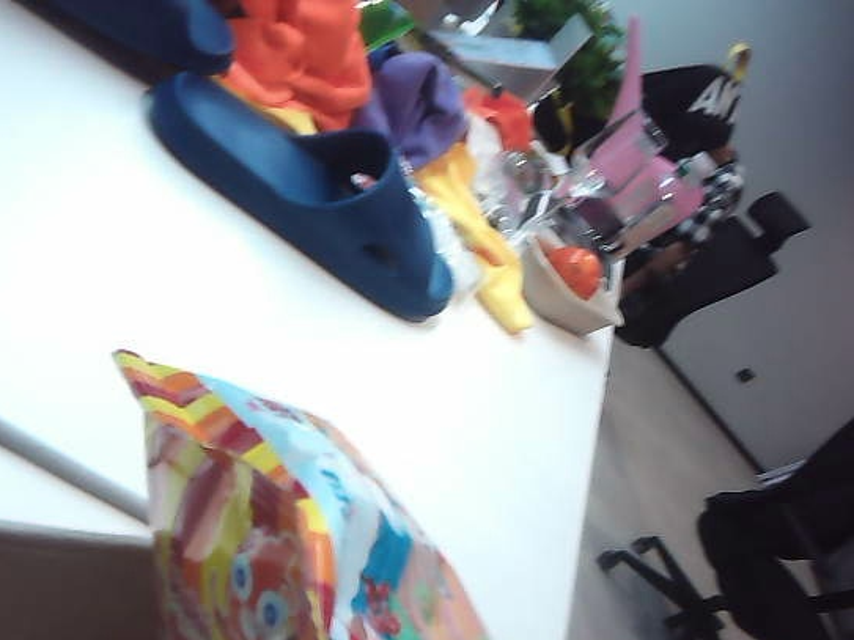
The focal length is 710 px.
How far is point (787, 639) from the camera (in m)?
2.163
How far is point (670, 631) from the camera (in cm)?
249.1
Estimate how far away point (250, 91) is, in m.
0.567
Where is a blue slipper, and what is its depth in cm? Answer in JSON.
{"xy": [298, 184], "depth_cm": 51.8}
